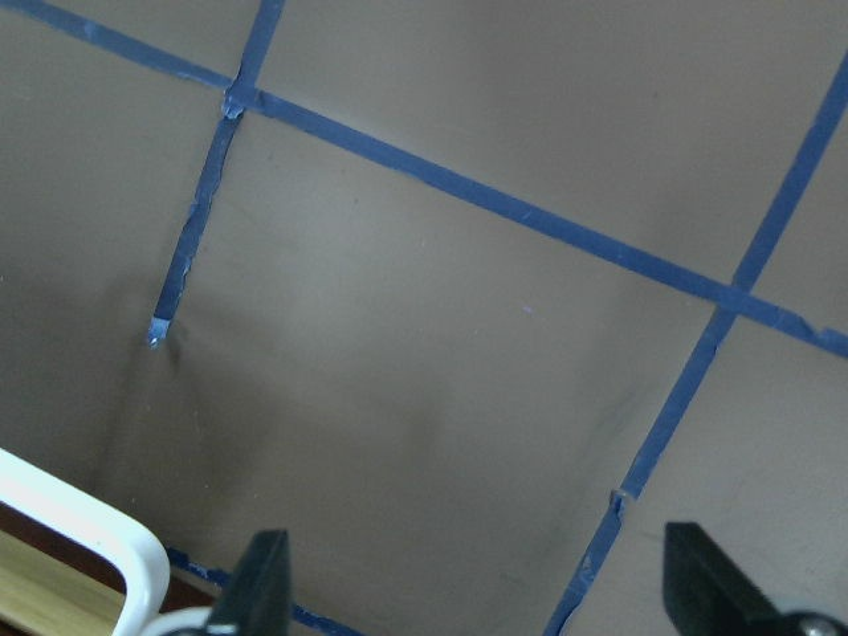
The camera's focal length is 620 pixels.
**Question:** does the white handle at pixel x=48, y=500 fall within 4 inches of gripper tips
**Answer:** No.

